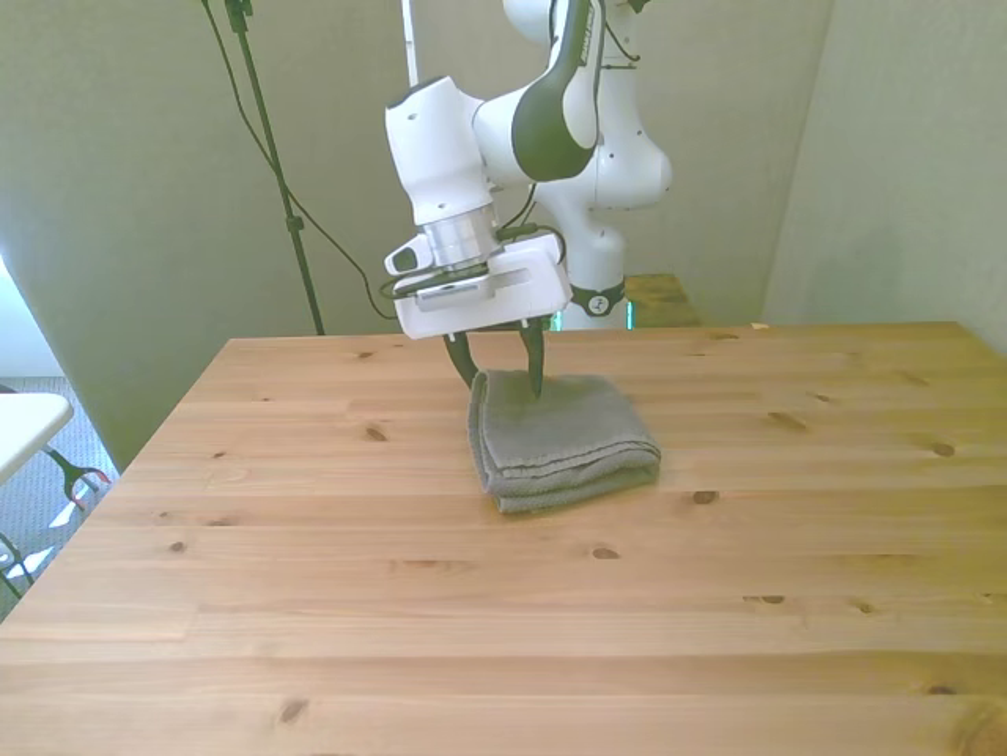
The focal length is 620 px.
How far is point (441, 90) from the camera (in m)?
0.602
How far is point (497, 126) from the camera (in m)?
0.632
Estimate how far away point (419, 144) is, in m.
0.602
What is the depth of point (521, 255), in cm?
64.4
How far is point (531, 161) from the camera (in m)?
0.624
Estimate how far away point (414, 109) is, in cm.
59.5
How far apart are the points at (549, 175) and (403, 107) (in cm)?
15.7
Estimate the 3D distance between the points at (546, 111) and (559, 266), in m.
0.152
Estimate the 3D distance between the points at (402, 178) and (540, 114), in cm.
15.1
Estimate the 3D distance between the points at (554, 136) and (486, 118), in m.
0.086
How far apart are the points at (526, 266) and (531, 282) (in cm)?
1.7
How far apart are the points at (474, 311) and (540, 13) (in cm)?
34.9
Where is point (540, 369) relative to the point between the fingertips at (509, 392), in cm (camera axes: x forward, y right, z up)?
-2.9, 3.6, 2.8
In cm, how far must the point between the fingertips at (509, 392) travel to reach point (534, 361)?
6.1
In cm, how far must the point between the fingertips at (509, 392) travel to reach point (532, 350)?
7.1
